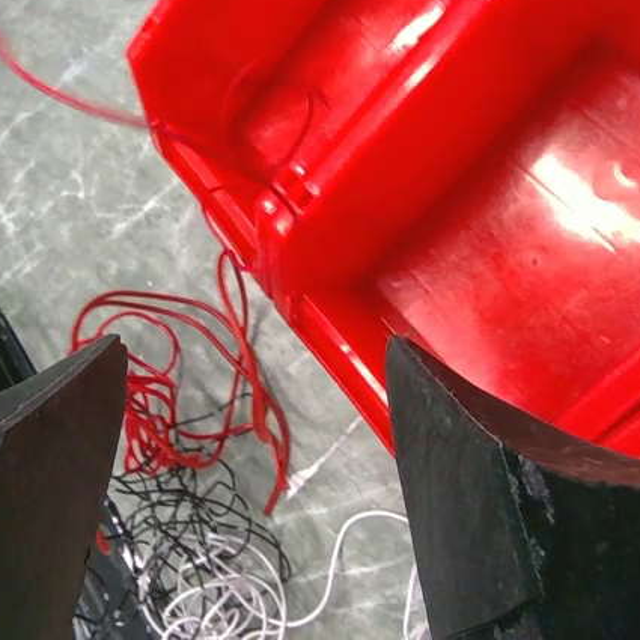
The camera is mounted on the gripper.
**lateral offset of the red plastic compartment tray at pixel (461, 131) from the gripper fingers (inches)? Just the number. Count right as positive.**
3.0

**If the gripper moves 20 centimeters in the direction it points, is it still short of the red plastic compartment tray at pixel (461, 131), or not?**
nope

